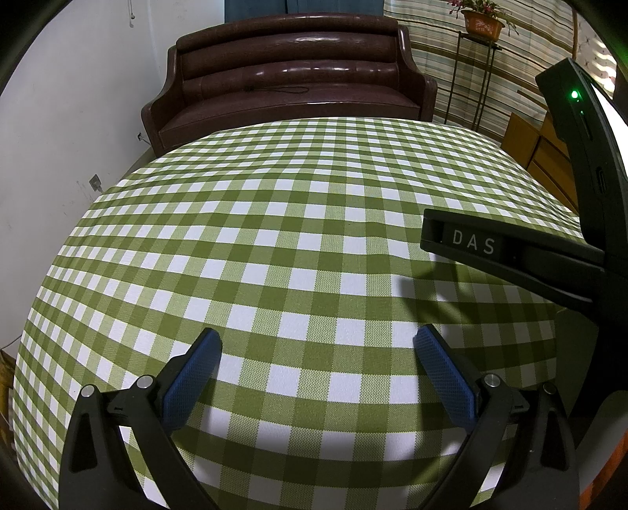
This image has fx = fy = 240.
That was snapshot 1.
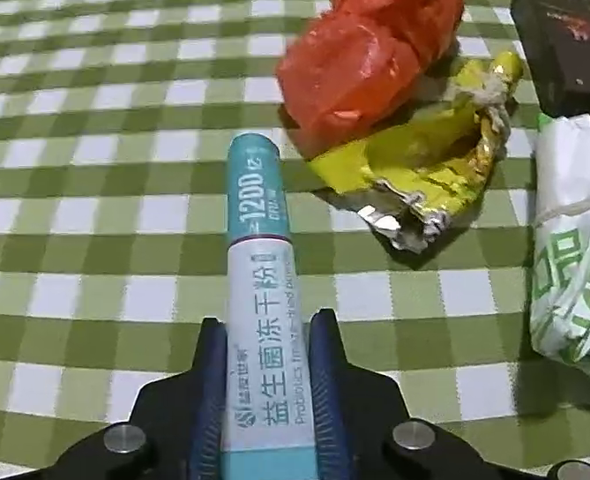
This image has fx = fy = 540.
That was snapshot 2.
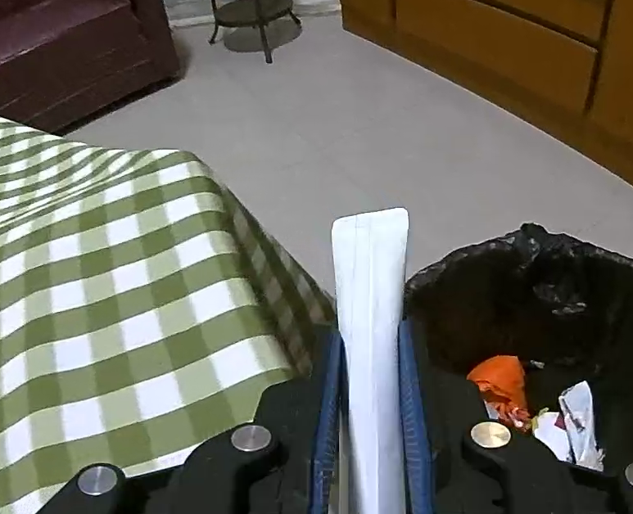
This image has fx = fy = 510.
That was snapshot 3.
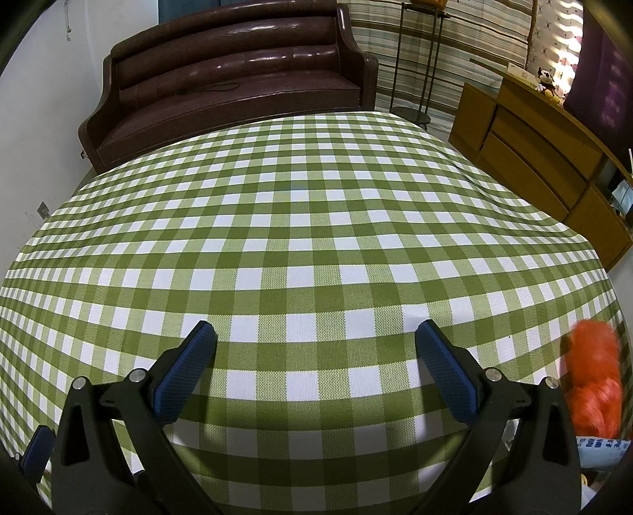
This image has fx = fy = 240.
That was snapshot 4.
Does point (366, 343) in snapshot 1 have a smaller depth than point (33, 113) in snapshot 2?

Yes.

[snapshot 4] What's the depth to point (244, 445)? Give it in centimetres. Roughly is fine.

10 cm.

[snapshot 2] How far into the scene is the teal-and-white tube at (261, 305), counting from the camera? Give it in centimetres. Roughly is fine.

12 cm.

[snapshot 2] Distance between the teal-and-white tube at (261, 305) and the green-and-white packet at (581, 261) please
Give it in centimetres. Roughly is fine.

8 cm.

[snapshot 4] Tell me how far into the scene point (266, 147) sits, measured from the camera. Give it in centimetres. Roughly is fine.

30 cm.

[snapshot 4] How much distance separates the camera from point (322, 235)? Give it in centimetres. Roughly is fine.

20 cm.

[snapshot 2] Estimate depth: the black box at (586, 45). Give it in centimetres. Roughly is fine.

17 cm.

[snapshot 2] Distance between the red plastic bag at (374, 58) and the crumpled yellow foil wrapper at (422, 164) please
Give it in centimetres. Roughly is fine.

4 cm.

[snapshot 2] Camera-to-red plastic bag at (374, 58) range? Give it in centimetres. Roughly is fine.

16 cm.

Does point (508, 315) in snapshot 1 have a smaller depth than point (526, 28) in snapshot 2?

Yes.

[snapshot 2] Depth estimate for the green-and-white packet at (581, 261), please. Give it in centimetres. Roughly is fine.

11 cm.

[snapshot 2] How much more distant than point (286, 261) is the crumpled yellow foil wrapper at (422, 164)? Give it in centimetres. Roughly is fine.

2 cm.

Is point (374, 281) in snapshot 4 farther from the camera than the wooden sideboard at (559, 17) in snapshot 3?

No.

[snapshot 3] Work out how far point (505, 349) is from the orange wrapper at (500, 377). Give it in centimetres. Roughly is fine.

2 cm.

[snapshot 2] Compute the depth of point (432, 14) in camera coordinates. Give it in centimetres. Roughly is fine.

16 cm.

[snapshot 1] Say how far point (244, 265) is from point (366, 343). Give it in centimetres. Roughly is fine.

8 cm.

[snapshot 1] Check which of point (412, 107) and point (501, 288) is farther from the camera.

Point (412, 107).

